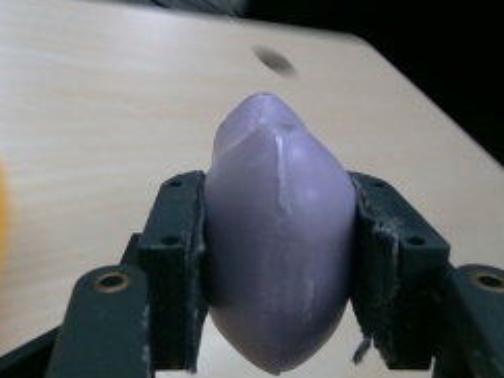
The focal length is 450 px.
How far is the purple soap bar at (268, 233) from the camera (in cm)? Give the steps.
Physical size ≈ 2.7 cm
Opposite edges: (208, 233), (351, 233)
Size in pixels = 351 - 208 = 143 px
Depth = focal length * physical size / size in pixels = 450 * 2.7 / 143 = 8.5 cm
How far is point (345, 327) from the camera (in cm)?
29.1
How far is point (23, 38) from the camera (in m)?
0.361
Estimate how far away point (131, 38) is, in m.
0.429
